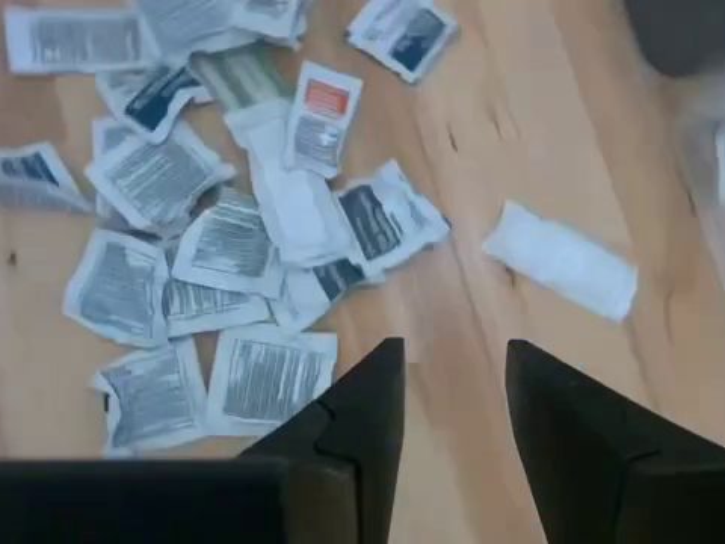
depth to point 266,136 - 23.8 centimetres
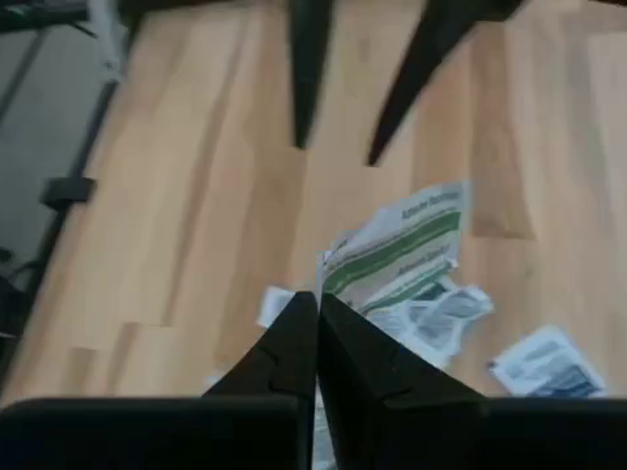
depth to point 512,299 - 28.9 centimetres
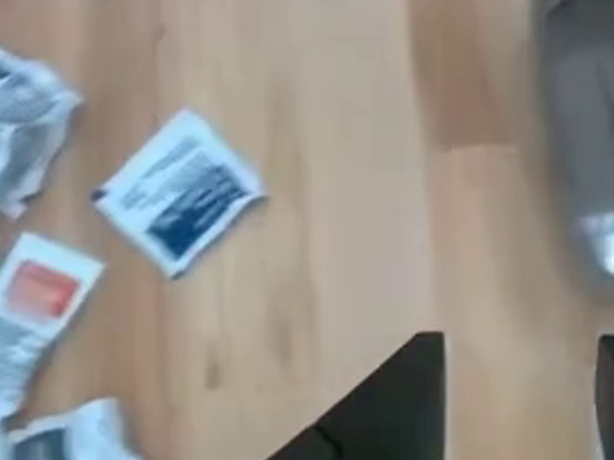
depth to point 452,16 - 28.0 centimetres
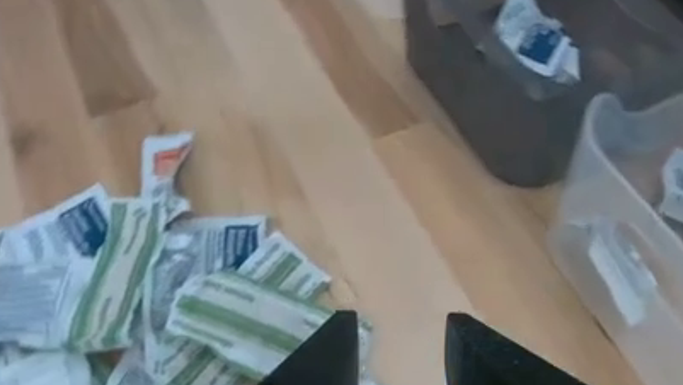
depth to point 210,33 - 34.6 centimetres
